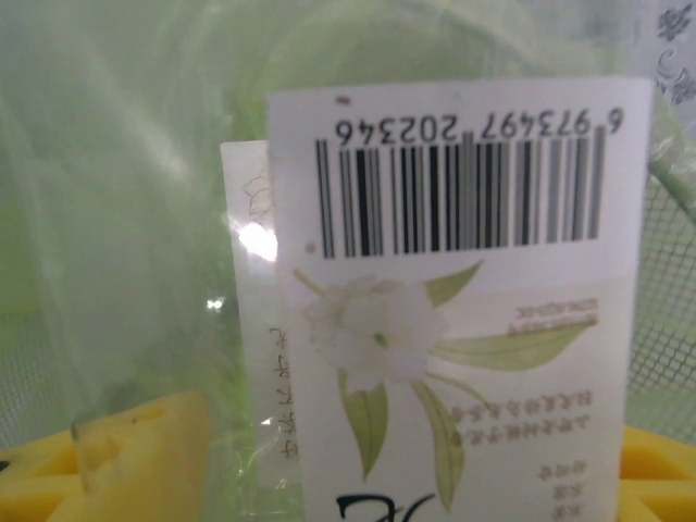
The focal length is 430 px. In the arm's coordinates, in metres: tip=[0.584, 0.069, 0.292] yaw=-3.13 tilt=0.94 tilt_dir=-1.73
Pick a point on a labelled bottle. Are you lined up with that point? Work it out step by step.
Labelled bottle: at (457, 327)
Going straight down, the gripper lands at: (359, 422)
Error right in the picture ≈ 0.002 m
Error up in the picture ≈ 0.007 m
Picture right, in the arm's axes = (cos(yaw), sin(yaw)) = (cos(-3.13), sin(-3.13)) = (-1.000, -0.012)
Picture up, in the arm's axes = (-sin(yaw), cos(yaw)) = (0.012, -1.000)
Move = error right · picture right + error up · picture up = 0.002 · (-1.000, -0.012) + 0.007 · (0.012, -1.000) = (-0.002, -0.007) m
Goal = tip + move = (0.584, 0.069) + (-0.002, -0.007) = (0.582, 0.062) m
Distance to move = √((-0.002)² + (-0.007)²) = 0.007 m
Lined up (within 0.02 m)? 0.007 < 0.02, so yes
